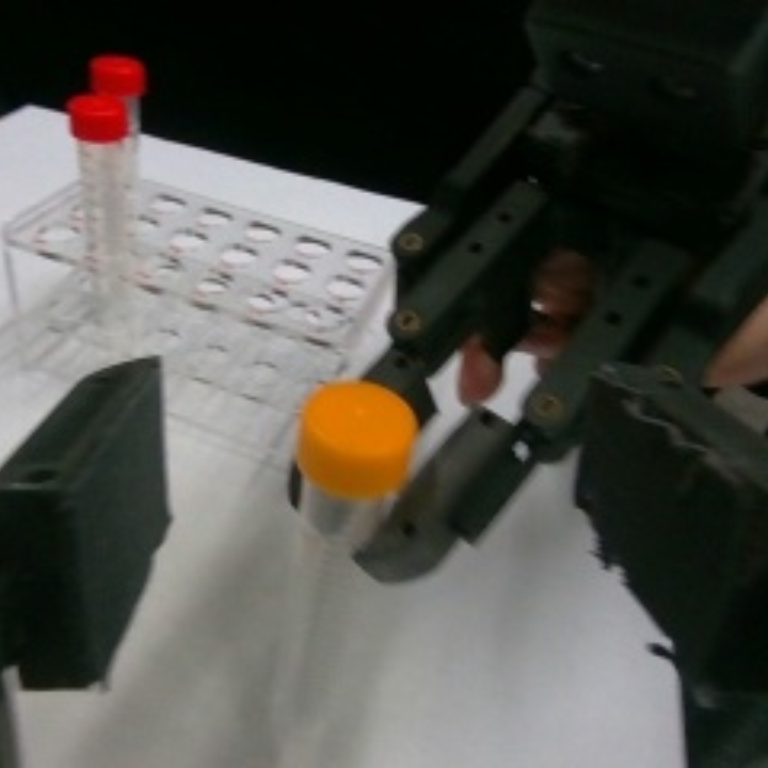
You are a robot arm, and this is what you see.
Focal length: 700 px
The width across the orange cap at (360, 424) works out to 2 cm.
